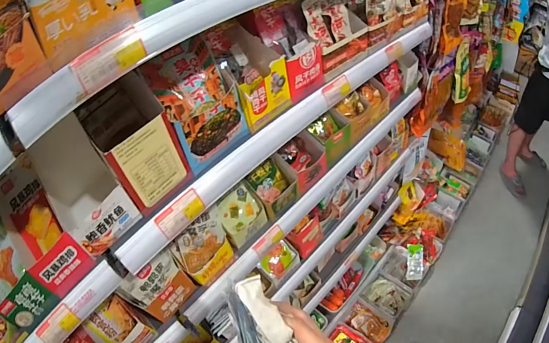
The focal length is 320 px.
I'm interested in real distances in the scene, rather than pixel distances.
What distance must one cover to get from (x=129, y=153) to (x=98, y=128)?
0.461 feet

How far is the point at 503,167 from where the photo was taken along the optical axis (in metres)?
1.639

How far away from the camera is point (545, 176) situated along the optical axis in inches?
62.15

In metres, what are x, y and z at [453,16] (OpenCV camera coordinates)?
(0.570, -0.531, 0.848)

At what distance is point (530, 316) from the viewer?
104.0cm

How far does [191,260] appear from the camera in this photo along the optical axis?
551 millimetres

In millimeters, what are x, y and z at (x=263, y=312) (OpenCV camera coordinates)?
(-14, 133, 283)

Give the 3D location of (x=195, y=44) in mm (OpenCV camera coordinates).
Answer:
(-116, -178, 416)

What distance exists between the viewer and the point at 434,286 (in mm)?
1297

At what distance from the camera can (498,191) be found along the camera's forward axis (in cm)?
156.2

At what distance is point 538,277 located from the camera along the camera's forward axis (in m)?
1.114

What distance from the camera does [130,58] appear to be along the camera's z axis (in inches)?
10.59

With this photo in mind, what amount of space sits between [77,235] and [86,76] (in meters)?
0.186

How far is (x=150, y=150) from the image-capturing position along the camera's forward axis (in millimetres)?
363
